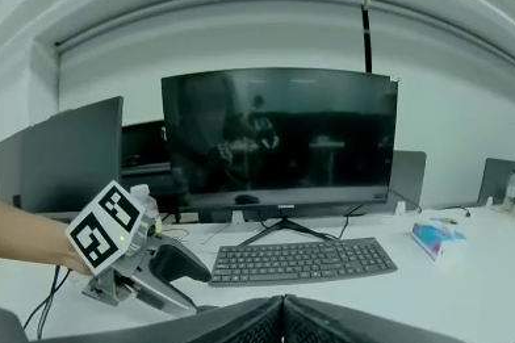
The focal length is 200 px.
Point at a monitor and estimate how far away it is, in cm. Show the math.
Position in the image: (277, 141)
Endpoints: (279, 69), (282, 207)
Size in the image = sqrt((282 - 279)^2 + (207 - 69)^2) = 138 px
Actual size: about 35.3 cm
Depth = focal length * actual size / size in the image = 200 * 35.3 / 138 = 51.2 cm
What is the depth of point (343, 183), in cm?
53.5
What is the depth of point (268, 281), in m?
0.39
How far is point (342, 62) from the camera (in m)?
0.80
